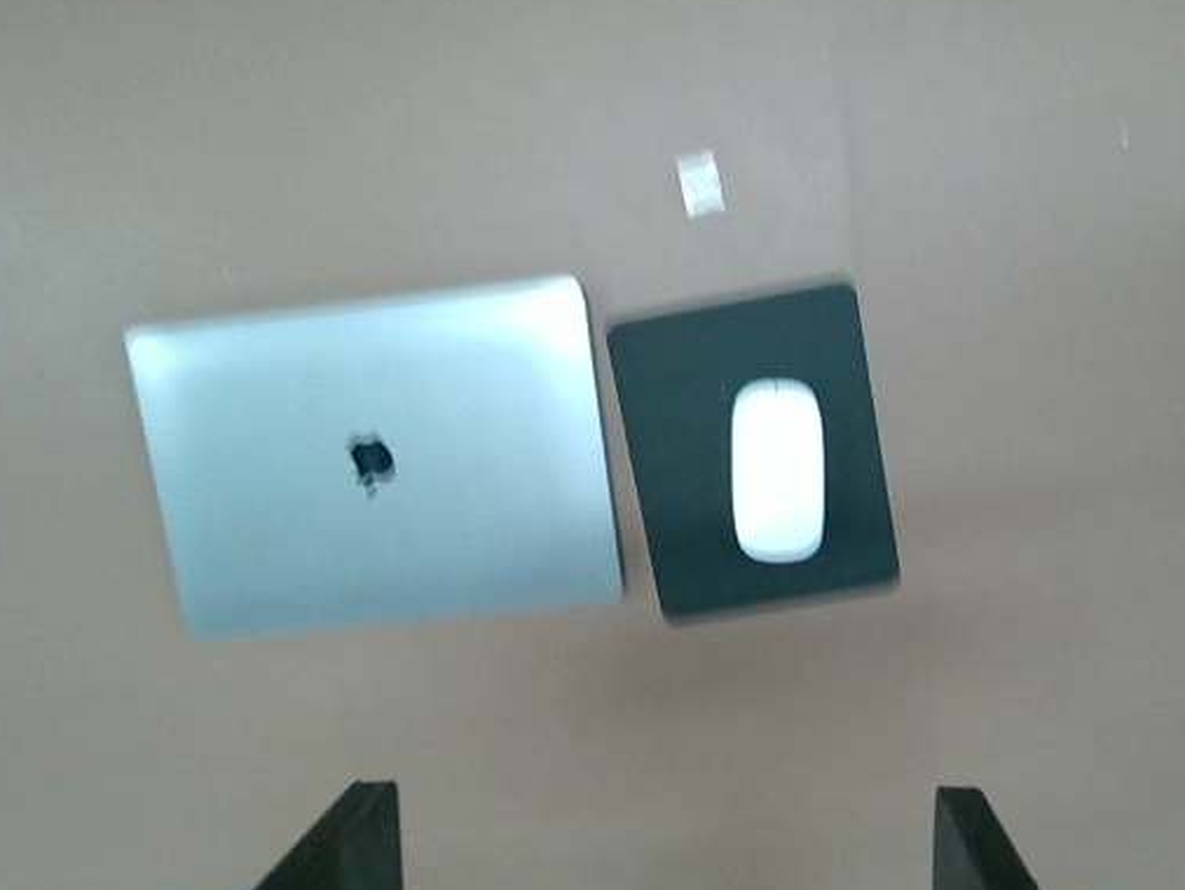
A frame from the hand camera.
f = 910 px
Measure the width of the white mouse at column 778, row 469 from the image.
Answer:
5.9cm
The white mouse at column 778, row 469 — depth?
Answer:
59.0cm
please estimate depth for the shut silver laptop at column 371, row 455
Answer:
59.3cm
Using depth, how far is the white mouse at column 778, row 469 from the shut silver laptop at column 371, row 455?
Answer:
26.7cm
